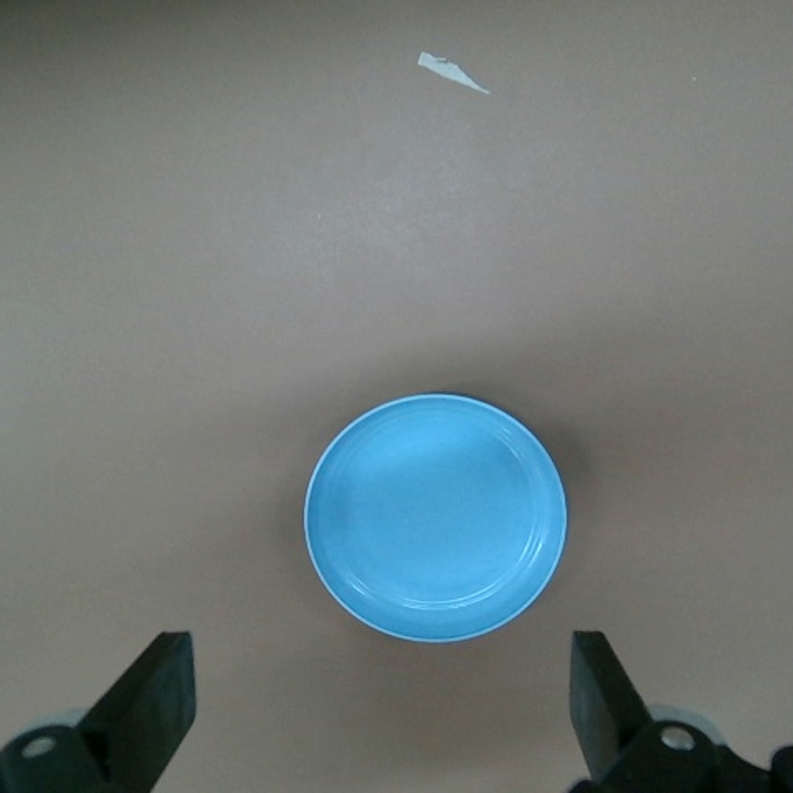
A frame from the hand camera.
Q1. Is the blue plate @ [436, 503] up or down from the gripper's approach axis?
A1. down

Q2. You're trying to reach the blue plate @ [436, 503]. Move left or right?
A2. right

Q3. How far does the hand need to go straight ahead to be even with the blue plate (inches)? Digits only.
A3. 13.1

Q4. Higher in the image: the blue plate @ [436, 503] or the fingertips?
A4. the blue plate @ [436, 503]

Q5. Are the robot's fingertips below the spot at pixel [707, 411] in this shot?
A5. yes

